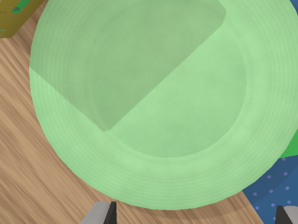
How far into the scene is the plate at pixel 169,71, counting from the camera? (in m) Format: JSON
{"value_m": 0.283}
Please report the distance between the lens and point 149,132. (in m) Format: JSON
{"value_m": 0.302}
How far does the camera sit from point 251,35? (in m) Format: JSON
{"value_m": 0.263}
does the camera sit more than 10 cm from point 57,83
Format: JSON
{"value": true}
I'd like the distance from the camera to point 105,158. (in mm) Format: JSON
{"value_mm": 307}
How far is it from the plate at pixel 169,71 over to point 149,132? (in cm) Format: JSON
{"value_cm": 6.7}
